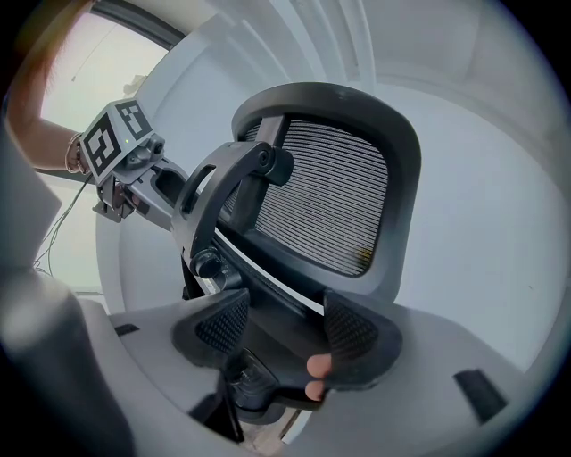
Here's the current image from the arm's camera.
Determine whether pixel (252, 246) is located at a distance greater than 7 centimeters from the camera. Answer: yes
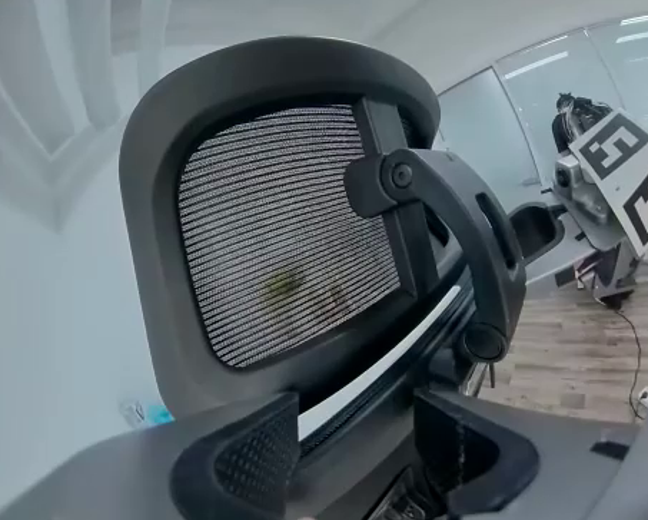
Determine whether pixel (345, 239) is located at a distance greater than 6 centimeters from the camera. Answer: yes
